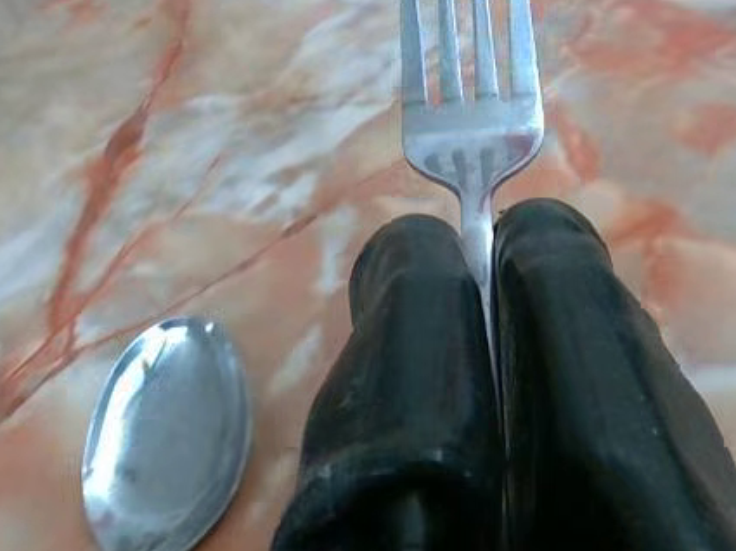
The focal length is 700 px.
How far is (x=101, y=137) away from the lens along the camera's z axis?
1.004 ft

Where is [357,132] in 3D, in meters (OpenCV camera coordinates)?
(-0.004, -0.052, 0.256)

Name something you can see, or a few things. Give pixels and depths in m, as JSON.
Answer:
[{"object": "silver fork", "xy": [473, 129], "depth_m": 0.121}]

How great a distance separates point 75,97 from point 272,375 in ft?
0.762

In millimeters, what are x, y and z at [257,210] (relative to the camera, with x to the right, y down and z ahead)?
(-37, -22, 235)

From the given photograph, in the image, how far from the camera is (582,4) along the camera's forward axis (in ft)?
0.934

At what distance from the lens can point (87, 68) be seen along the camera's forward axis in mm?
369

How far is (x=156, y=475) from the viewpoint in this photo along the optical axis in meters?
0.148

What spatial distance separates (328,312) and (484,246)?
87mm

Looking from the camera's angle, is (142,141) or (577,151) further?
(142,141)

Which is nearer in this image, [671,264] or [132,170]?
[671,264]

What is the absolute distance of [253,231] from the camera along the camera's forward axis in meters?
0.227

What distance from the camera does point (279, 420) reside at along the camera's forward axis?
0.166m

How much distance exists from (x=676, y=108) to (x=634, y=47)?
0.044 m

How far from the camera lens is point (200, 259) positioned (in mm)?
224

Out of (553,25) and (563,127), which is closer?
(563,127)

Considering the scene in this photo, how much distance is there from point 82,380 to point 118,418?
48 millimetres

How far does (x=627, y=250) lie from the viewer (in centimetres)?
17.7
